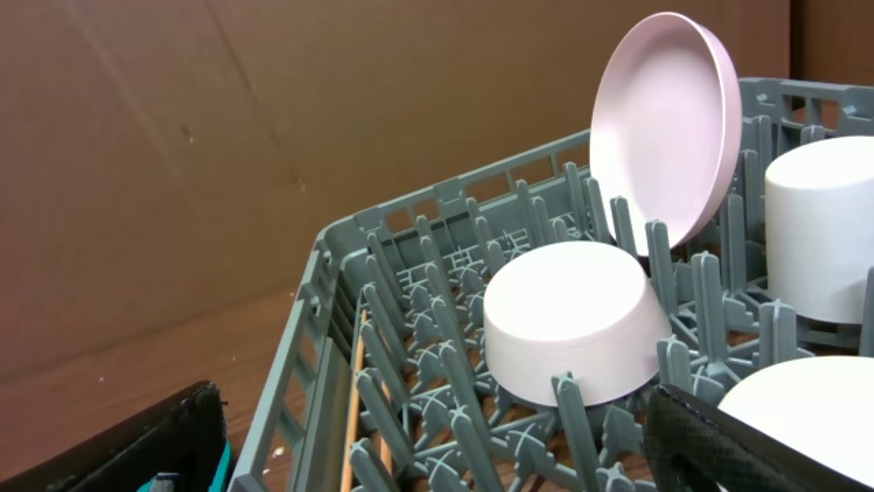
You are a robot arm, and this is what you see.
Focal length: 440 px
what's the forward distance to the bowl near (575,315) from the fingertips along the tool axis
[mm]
137
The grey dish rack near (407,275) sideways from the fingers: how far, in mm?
32 left
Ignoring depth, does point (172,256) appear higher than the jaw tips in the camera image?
Yes
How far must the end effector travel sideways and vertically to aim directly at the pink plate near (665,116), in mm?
188 right; 16 up
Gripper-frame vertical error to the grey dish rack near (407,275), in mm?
175 down
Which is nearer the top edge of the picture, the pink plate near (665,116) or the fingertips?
The pink plate near (665,116)
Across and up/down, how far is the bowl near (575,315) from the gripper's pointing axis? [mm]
79 right; 67 down
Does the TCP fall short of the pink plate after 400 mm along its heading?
No
